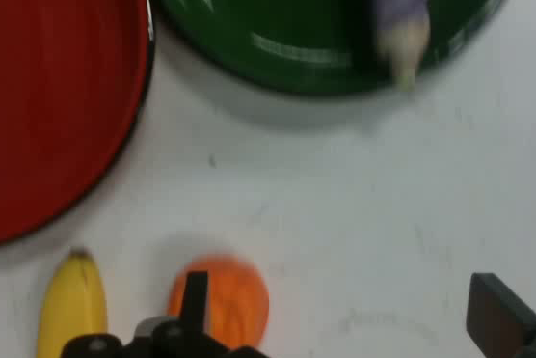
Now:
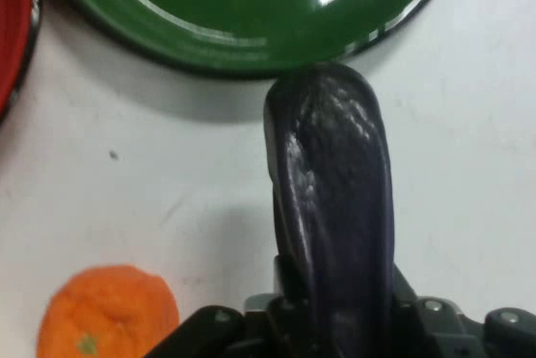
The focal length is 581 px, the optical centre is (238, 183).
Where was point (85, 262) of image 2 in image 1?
[190, 251]
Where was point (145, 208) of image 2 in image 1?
[238, 207]
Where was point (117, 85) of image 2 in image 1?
[213, 102]
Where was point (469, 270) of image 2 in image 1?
[517, 264]
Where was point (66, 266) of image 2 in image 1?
[175, 254]
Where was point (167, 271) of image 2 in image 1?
[256, 260]
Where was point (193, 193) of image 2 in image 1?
[278, 195]
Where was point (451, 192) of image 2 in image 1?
[504, 196]
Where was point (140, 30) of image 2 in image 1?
[236, 60]
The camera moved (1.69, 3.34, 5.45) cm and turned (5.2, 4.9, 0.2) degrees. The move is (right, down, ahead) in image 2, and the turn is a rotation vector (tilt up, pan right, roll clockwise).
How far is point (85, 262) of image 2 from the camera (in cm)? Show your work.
In image 1: (190, 251)
Lens distortion: small
Corrected for the turn = (190, 251) rotated by (-5.2, -4.9, -0.2) degrees = (139, 307)
Shift in x = 139 - 85 = 54 px
Pixels from centre = 139 - 238 = -99 px
Depth = (focal length × move right - pixels from centre × move ahead) / shift = (581 × 1.69 - (-99) × 5.45) / 54 = (981.89 - (-539.55)) / 54 = 1521.44 / 54 = 28.2 cm
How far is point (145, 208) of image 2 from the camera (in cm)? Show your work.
In image 1: (238, 207)
Lens distortion: small
Corrected for the turn = (238, 207) rotated by (-5.2, -4.9, -0.2) degrees = (188, 260)
Shift in y = 260 - 208 = 52 px
Pixels from centre = 260 - 183 = 77 px
Depth = (focal length × move down - pixels from centre × move ahead) / shift = (581 × 3.34 - 77 × 5.45) / 52 = (1940.54 - 419.65) / 52 = 1520.89 / 52 = 29.2 cm
